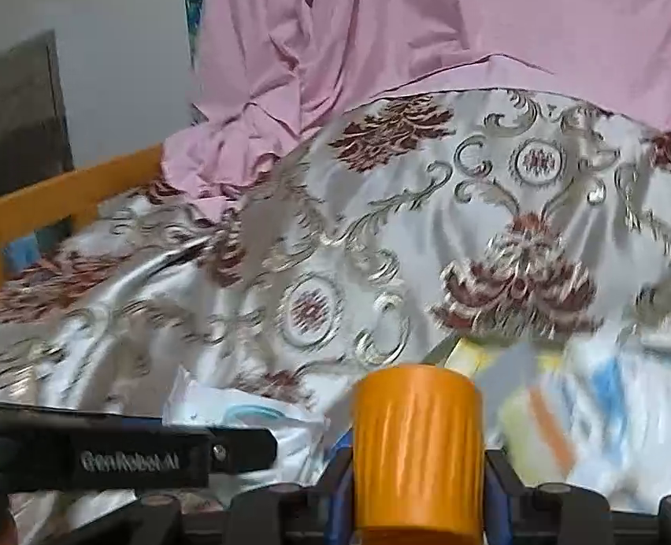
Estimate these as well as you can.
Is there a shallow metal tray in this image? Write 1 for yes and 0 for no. 0
Camera-wise, the point at (113,96) or the point at (509,33), which is closer? the point at (509,33)
Where in the image do you see the upright ribbed orange cup, and how far from the camera (in m)? (419,469), 0.1 meters
The point at (168,73) from the point at (50,108), distance? Roughly is fine. I'd say 0.5 meters.
